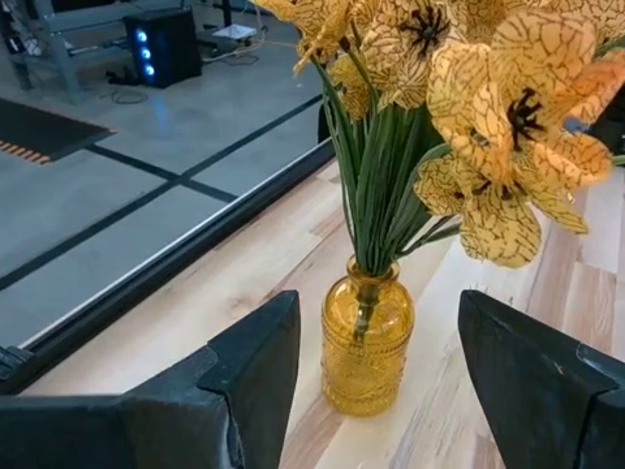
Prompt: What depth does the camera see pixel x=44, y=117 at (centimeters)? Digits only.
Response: 303.7

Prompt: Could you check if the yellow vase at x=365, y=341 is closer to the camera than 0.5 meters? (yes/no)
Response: yes

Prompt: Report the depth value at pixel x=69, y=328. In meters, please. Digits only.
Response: 0.370

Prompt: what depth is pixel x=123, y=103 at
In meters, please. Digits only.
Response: 3.244

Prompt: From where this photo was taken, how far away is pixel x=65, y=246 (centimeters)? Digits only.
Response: 190.2

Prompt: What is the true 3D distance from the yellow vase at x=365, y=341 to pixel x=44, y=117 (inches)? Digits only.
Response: 136.3

